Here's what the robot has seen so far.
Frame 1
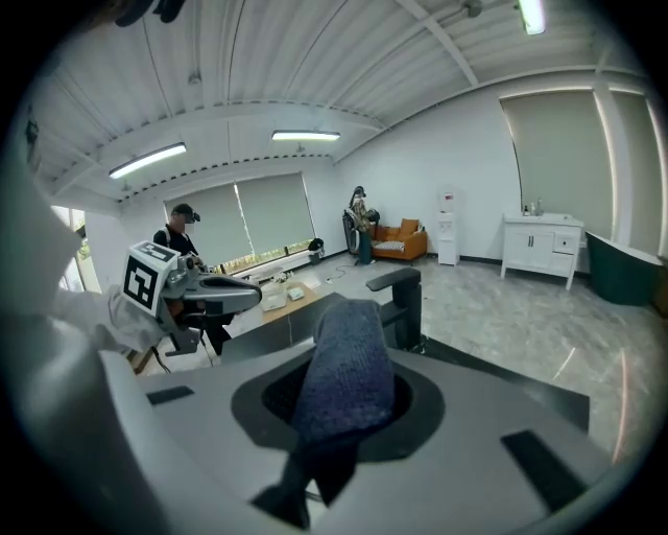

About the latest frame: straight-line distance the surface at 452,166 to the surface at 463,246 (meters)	1.29
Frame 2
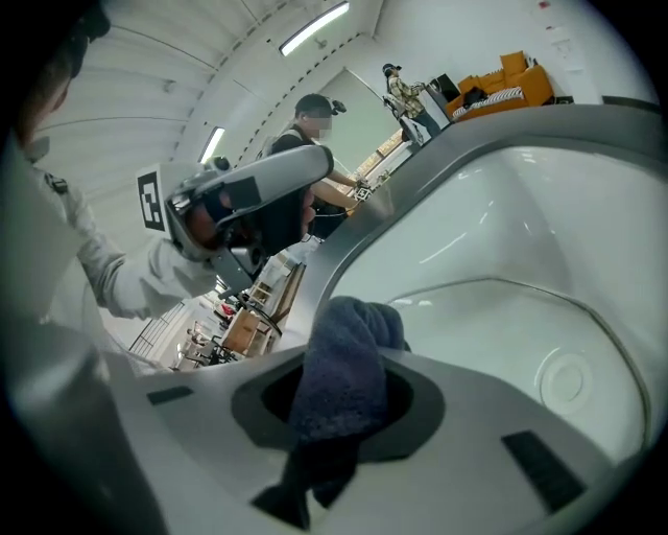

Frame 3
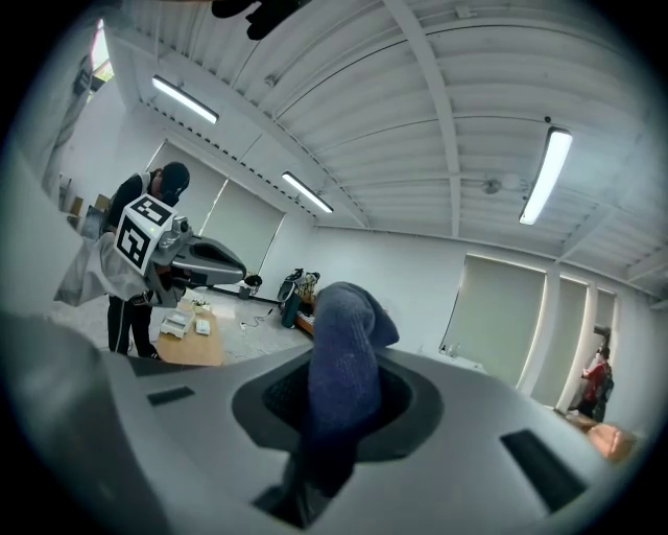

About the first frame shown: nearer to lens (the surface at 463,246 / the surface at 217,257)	surface at 463,246
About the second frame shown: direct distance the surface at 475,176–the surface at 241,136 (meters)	3.70
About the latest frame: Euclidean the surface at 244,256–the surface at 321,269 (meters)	1.98
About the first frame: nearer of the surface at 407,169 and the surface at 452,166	surface at 452,166
